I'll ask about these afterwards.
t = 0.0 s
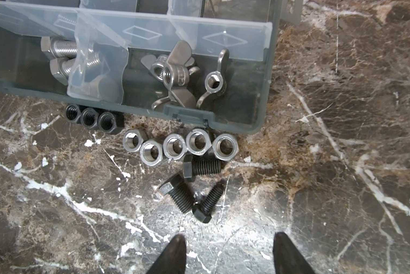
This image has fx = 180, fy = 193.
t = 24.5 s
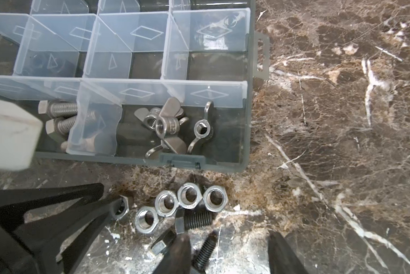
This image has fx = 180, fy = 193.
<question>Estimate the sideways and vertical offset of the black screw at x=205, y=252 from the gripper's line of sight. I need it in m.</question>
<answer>left by 0.022, down by 0.078</answer>
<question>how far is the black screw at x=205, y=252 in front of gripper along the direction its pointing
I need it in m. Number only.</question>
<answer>0.047</answer>
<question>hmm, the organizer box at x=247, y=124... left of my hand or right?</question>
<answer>right</answer>
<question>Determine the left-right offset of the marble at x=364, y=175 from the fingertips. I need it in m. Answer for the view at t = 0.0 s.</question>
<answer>right by 0.119</answer>
